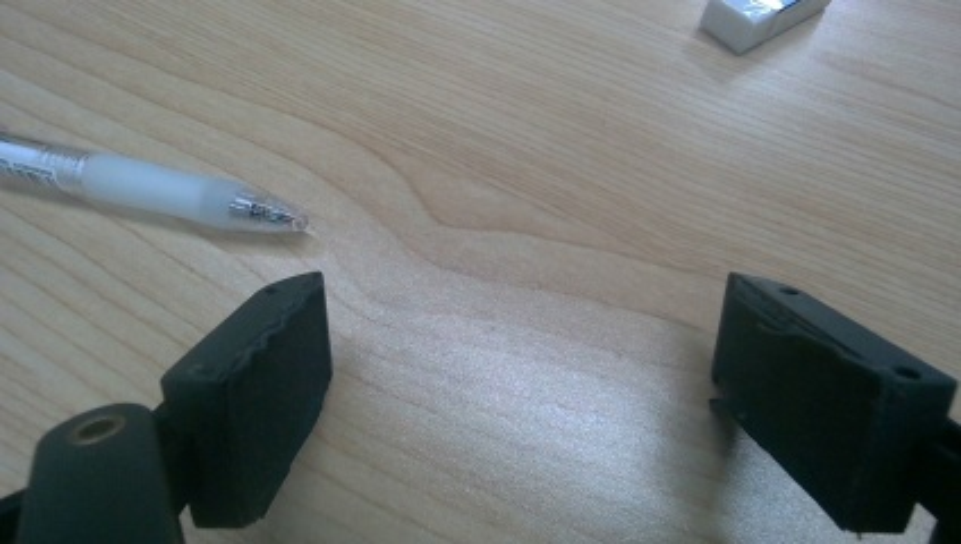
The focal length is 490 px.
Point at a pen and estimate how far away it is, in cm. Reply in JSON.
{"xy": [146, 189], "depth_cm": 11.4}
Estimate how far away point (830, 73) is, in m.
0.14
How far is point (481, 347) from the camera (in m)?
0.10
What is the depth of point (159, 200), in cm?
11.4
